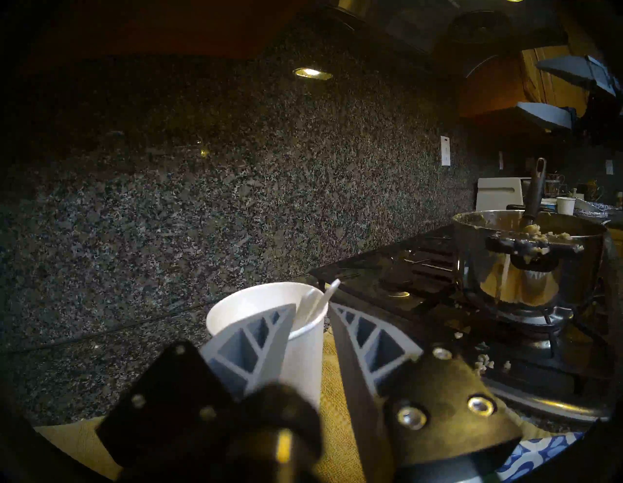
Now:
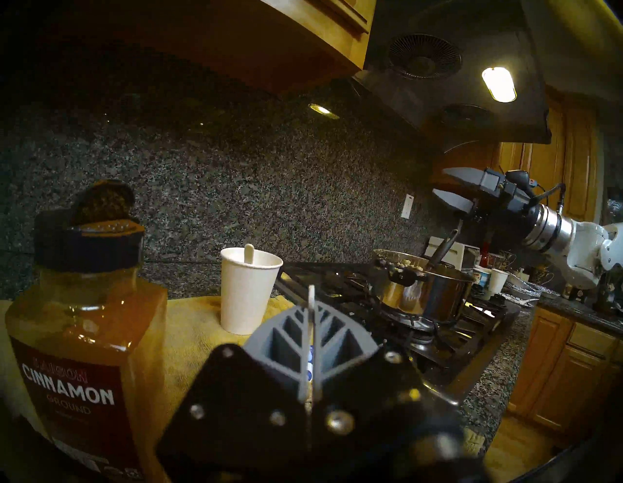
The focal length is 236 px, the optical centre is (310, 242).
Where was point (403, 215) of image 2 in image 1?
[444, 163]
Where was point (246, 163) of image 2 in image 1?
[233, 154]
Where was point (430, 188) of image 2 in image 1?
[463, 123]
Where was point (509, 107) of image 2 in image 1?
[522, 7]
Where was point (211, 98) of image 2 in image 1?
[161, 86]
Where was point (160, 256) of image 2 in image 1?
[165, 309]
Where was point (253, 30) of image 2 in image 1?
out of view
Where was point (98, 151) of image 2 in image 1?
[44, 206]
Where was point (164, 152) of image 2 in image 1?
[121, 176]
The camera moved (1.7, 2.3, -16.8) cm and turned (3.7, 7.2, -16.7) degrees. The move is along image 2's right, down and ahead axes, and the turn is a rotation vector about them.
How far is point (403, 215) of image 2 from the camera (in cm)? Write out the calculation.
Match in image 1: (444, 163)
Lens distortion: too large to triangulate
Estimated depth: about 111.1 cm
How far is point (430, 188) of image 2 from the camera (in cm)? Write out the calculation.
Match in image 1: (463, 123)
Lens distortion: too large to triangulate
Estimated depth: about 120.8 cm
